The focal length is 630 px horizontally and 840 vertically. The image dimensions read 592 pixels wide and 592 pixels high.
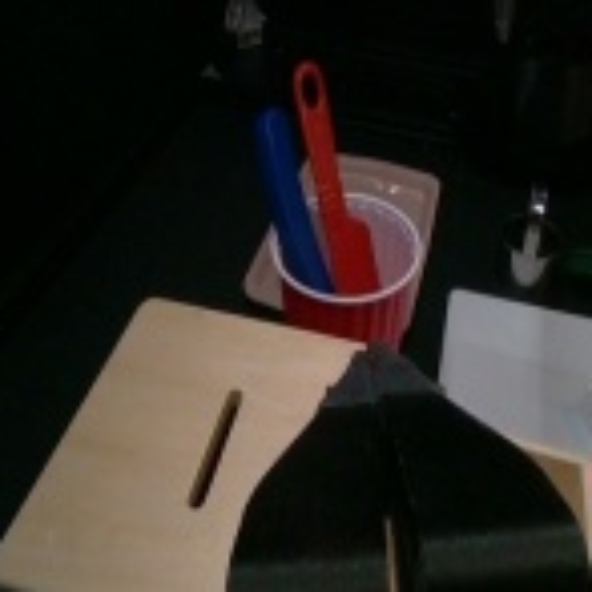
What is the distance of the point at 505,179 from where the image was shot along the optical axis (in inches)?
27.94

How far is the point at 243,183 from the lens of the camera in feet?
2.307

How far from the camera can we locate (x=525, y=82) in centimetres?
68.7

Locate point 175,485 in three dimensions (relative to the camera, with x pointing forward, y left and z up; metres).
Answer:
(0.302, 0.056, -0.066)

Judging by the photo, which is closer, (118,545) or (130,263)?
(118,545)

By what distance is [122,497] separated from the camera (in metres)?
0.299

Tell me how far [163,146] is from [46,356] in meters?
0.290

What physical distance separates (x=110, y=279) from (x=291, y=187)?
243 mm

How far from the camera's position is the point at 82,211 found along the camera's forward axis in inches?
25.41

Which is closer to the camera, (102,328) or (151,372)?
(151,372)

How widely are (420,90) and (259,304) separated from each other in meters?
0.440

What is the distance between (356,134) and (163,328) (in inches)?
18.66

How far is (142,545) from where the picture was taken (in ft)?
0.930

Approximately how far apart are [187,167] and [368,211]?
12.67 inches

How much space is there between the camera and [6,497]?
1.460 ft

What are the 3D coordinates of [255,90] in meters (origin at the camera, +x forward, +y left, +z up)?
(0.859, 0.053, 0.208)

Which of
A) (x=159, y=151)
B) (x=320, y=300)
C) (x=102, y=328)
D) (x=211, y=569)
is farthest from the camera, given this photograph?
(x=159, y=151)

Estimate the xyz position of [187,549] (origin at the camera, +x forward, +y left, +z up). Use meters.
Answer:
(0.281, 0.047, -0.083)

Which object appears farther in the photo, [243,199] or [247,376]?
[243,199]

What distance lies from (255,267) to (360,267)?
0.148 m

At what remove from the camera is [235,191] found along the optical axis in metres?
0.694

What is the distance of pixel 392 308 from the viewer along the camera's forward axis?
40.6cm

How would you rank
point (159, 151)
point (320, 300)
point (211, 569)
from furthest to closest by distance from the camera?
point (159, 151) → point (320, 300) → point (211, 569)
